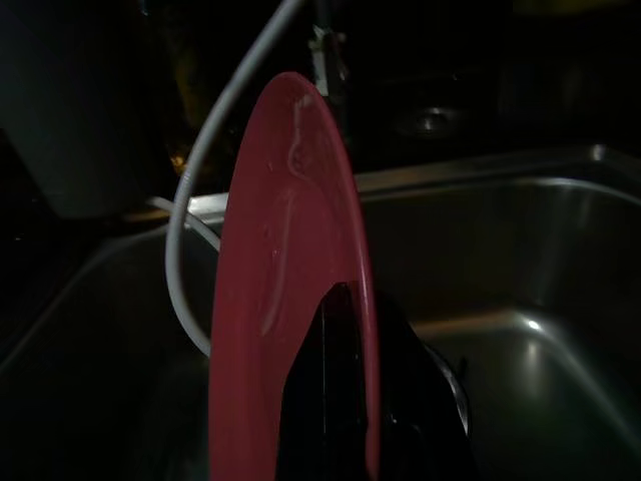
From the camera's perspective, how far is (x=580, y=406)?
0.369 metres

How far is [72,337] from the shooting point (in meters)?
0.329

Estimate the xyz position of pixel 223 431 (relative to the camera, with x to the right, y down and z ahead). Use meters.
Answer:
(-0.049, 0.099, 0.199)

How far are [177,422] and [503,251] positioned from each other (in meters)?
0.378

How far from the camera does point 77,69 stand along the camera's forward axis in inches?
12.40

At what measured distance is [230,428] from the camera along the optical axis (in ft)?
0.653

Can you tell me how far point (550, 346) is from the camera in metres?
0.421

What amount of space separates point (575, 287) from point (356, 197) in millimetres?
410

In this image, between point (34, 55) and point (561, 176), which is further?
point (561, 176)

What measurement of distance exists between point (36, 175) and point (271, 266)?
0.288m

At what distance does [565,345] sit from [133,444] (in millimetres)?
438

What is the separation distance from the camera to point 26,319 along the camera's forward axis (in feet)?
0.981

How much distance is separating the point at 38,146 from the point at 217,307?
0.772ft

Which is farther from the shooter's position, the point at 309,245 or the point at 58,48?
the point at 58,48

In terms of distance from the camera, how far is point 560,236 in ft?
1.310

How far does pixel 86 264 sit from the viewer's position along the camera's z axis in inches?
14.47

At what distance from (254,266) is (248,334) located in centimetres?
3.7

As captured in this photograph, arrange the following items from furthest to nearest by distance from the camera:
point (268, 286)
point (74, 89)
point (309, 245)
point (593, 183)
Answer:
point (593, 183) → point (74, 89) → point (268, 286) → point (309, 245)

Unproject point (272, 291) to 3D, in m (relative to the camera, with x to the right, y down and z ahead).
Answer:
(-0.024, 0.029, 0.199)

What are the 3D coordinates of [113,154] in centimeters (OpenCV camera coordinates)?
(-18.5, -6.9, 35.7)

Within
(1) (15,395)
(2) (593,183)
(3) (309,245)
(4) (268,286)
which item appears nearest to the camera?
(3) (309,245)

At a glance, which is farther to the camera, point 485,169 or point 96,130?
point 485,169

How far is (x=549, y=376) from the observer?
1.303 feet
